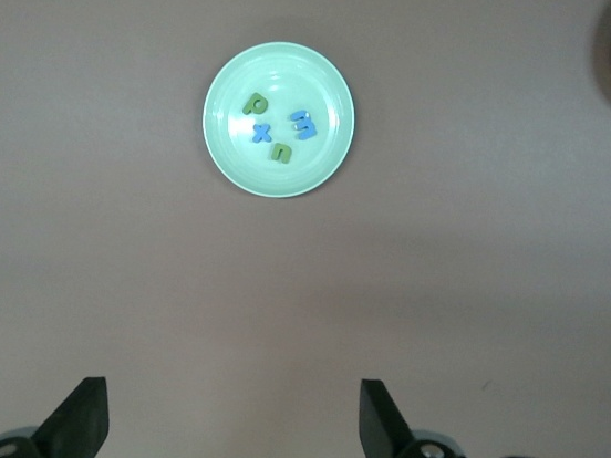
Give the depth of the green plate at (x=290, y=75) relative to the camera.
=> 57.3 centimetres.
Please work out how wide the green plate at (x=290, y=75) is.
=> 19.9 centimetres.
